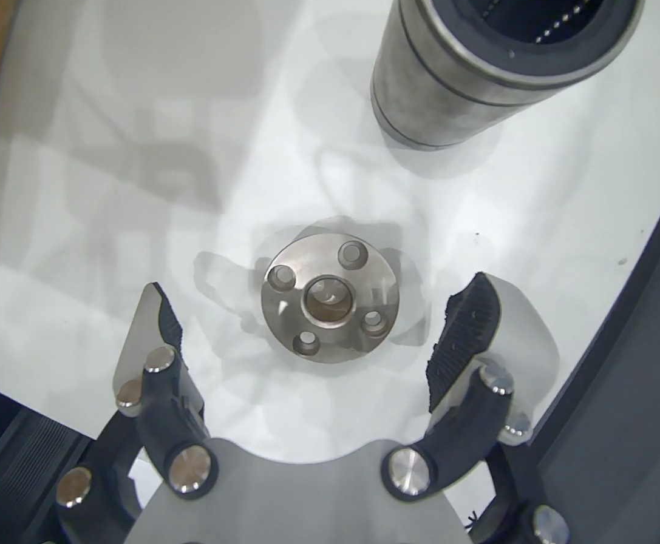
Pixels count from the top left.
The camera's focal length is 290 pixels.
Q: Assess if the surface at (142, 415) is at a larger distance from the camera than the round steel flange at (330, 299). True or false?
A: false
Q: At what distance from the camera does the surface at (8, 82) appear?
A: 123 millimetres.
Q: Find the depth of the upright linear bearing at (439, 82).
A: Approximately 68 millimetres.
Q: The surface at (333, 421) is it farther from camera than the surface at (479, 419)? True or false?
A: true
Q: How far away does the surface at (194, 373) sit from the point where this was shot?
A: Around 152 millimetres.
